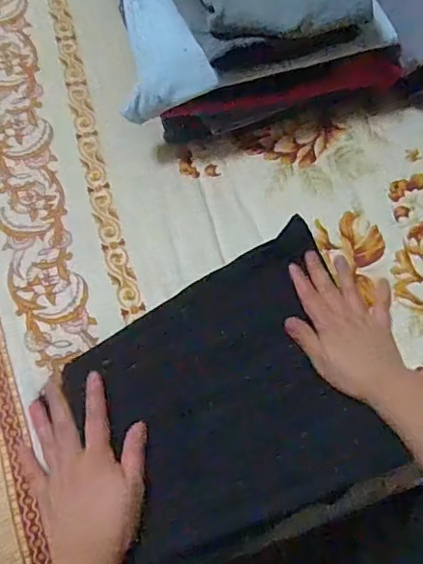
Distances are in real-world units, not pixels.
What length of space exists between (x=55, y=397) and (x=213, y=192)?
10.74 inches

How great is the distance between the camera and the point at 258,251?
560 mm

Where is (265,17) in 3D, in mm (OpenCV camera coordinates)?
(52, -256, 495)

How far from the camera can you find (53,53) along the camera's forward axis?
66.2 centimetres

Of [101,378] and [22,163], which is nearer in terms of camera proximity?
[101,378]

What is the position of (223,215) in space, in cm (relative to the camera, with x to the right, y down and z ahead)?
(1.3, -7.6, 60.1)

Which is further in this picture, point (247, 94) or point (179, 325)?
point (247, 94)

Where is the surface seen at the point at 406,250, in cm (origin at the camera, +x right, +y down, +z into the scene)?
(20.9, -3.4, 56.6)

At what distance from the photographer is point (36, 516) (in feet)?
1.618

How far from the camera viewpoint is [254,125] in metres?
0.633

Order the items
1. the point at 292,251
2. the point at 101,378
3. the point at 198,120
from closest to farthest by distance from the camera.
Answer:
the point at 101,378 → the point at 292,251 → the point at 198,120

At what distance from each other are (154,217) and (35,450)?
0.842 ft

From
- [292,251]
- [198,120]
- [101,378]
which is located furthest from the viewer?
[198,120]

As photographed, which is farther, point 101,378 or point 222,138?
point 222,138

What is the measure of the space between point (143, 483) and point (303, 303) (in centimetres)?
22.5

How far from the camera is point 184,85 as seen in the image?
0.537 m

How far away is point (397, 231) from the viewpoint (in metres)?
0.572

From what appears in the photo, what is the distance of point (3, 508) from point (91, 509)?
0.087m

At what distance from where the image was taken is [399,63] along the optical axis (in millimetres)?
570

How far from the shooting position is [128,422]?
1.670 feet

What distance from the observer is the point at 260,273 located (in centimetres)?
55.8

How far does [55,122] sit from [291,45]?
294 millimetres

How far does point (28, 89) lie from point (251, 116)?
0.274 metres
